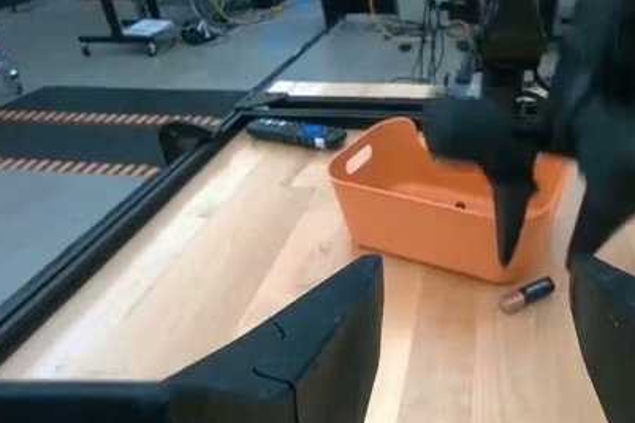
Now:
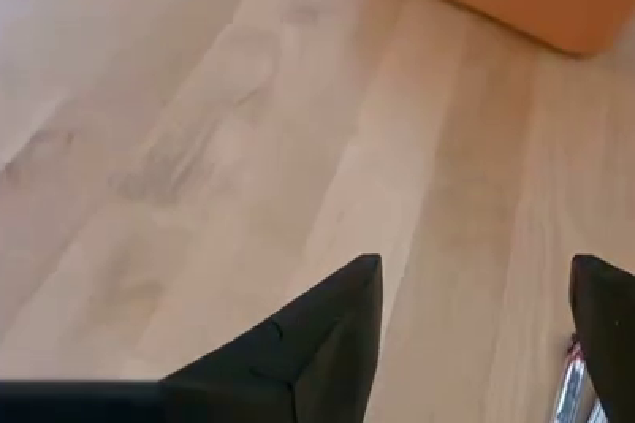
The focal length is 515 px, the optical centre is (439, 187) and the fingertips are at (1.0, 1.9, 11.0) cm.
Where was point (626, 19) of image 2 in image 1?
[528, 252]
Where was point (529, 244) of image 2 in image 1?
out of view
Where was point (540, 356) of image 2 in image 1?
out of view
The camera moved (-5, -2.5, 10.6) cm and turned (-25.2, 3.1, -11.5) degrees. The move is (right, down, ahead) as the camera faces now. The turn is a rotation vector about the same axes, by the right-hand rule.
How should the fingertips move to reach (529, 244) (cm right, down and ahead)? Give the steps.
Same point in image 1: out of view, so can't triangulate
Depth by eye ≈ 24.8 cm
Right of the camera = (x - centre x) × depth / focal length = (529 - 439) × 24.8 / 515 = 4.3 cm
Down from the camera = (y - centre y) × depth / focal length = (244 - 187) × 24.8 / 515 = 2.7 cm
From the fingertips = (right, down, depth) - fingertips = (4.3, 2.7, 24.8) - (1.0, 1.9, 11.0) = (3.3, 0.8, 13.8) cm
If I closed now, would that point be between the fingertips? no
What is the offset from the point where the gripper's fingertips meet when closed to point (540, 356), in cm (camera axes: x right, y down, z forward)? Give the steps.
Same point in image 1: out of view, so can't triangulate
Depth by eye ≈ 21.9 cm
Right of the camera = (x - centre x) × depth / focal length = (540 - 439) × 21.9 / 515 = 4.3 cm
Down from the camera = (y - centre y) × depth / focal length = (356 - 187) × 21.9 / 515 = 7.2 cm
From the fingertips = (right, down, depth) - fingertips = (4.3, 7.2, 21.9) - (1.0, 1.9, 11.0) = (3.3, 5.3, 10.9) cm
If I closed now, would that point be between the fingertips? no
